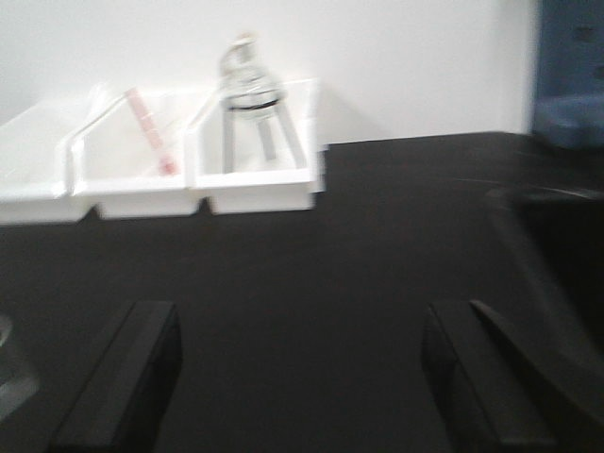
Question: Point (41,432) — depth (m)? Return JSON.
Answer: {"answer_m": 0.073}

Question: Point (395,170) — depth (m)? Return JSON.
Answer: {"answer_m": 0.690}

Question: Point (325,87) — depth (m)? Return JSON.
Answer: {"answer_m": 0.747}

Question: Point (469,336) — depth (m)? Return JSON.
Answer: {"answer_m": 0.099}

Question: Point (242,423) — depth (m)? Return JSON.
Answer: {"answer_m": 0.363}

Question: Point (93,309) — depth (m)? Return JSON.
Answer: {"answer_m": 0.485}

